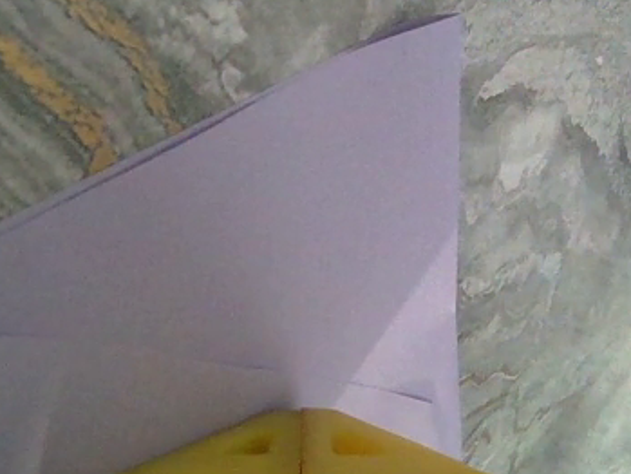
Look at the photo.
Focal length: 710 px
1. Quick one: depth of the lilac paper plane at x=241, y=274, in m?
around 0.077 metres
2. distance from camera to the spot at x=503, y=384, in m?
around 0.165 metres
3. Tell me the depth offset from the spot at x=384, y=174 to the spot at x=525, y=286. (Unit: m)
around 0.061 metres
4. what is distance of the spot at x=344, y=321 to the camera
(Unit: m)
around 0.098 metres
